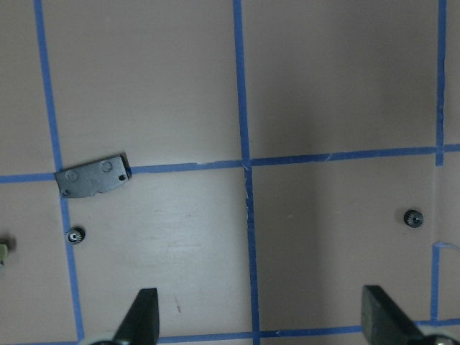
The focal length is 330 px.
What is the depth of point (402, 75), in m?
0.363
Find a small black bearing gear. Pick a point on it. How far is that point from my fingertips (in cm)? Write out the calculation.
Where the fingertips would meet: pixel (257, 293), depth ≈ 16.0 cm
Small black bearing gear: pixel (412, 217), depth ≈ 38.0 cm
Forward = object depth - fingertip depth = 38.0 - 16.0 = 22.0 cm
Right of the fingertips ≈ 19.4 cm
Down from the fingertips ≈ -0.6 cm
Distance = √(forward² + right² + down²) = √(22.0² + 19.4² + (-0.6)²) = 29.3 cm
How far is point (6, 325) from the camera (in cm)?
40.7
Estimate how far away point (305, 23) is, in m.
0.355
